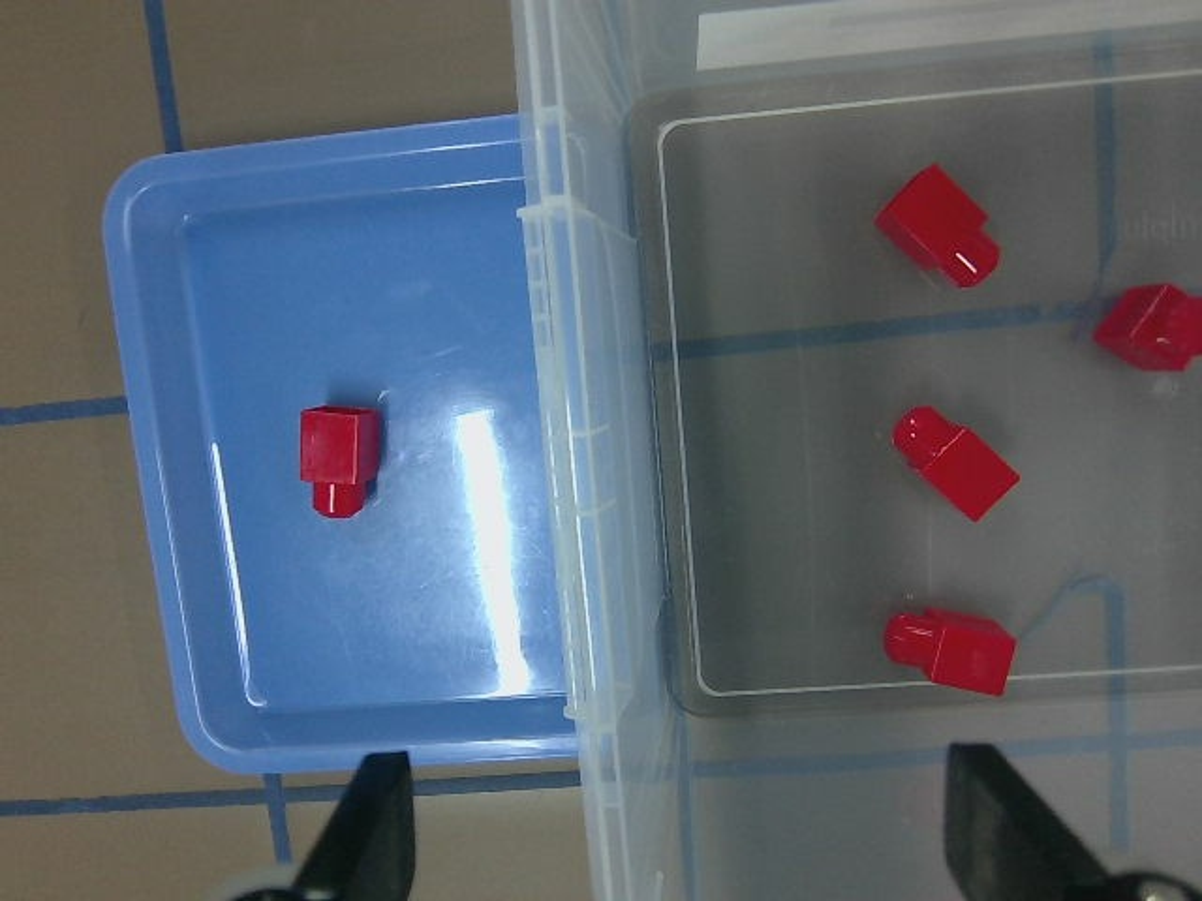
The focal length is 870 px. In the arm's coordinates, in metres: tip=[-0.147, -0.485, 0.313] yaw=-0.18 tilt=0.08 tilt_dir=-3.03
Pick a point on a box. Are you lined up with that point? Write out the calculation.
Box: pixel (737, 338)
Spot straight below the gripper: (672, 486)
Gap right in the image ≈ 0.033 m
Gap up in the image ≈ 0.079 m
Image right, in the arm's axes = (cos(yaw), sin(yaw)) = (cos(-0.18), sin(-0.18)) = (0.984, -0.179)
Image up, in the arm's axes = (-sin(yaw), cos(yaw)) = (0.179, 0.984)
Move = gap right × image right + gap up × image up = 0.033 × (0.984, -0.179) + 0.079 × (0.179, 0.984) = (0.047, 0.072) m
Goal = tip + move = (-0.147, -0.485) + (0.047, 0.072) = (-0.100, -0.413) m
Length of the move = √(0.047² + 0.072²) = 0.086 m
Lined up (within 0.02 m)? 0.086 ≥ 0.02, so no
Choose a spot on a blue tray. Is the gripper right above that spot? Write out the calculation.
Blue tray: pixel (290, 276)
Spot straight below the gripper: (672, 486)
Gap right in the image ≈ -0.209 m
Gap up in the image ≈ 0.113 m
Image right, in the arm's axes = (cos(yaw), sin(yaw)) = (cos(-0.18), sin(-0.18)) = (0.984, -0.179)
Image up, in the arm's axes = (-sin(yaw), cos(yaw)) = (0.179, 0.984)
Move = gap right × image right + gap up × image up = -0.209 × (0.984, -0.179) + 0.113 × (0.179, 0.984) = (-0.185, 0.149) m
Goal = tip + move = (-0.147, -0.485) + (-0.185, 0.149) = (-0.332, -0.336) m
Length of the move = √((-0.185)² + 0.149²) = 0.238 m
Lined up (within 0.02 m)? 0.238 ≥ 0.02, so no
